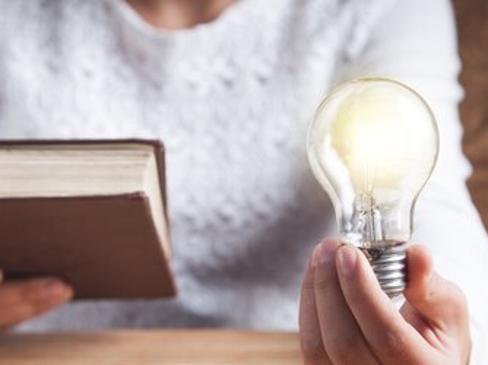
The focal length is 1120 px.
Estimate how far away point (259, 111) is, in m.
0.87
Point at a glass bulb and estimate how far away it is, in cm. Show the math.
Position in the image: (374, 165)
Opposite edges: (366, 78), (392, 297)
Size in pixels = √((392 − 366)² + (297 − 78)²) = 221 px
Real size ≈ 10.2 cm
Distance from the camera = focal length × real size / size in pixels = 1120 × 10.2 / 221 = 51.7 cm
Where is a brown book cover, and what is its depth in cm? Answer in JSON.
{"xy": [43, 229], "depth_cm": 62.6}
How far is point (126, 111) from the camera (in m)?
0.87
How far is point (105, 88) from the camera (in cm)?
86.5
